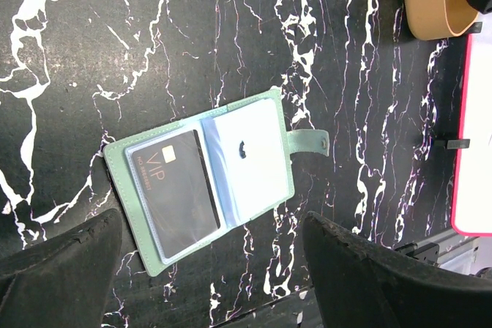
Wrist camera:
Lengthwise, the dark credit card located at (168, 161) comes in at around 8.4 cm.
